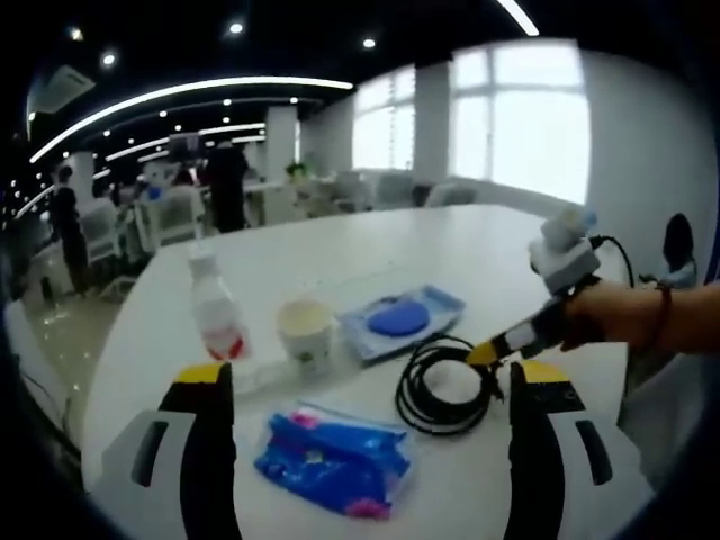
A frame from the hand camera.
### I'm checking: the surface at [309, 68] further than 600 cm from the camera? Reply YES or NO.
NO

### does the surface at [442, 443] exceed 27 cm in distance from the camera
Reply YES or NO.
NO

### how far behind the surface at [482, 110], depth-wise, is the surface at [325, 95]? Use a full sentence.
From the camera, the surface at [325, 95] is more distant than the surface at [482, 110] by 238 cm.

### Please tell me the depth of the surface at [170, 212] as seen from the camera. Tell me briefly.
The depth of the surface at [170, 212] is 157 cm.

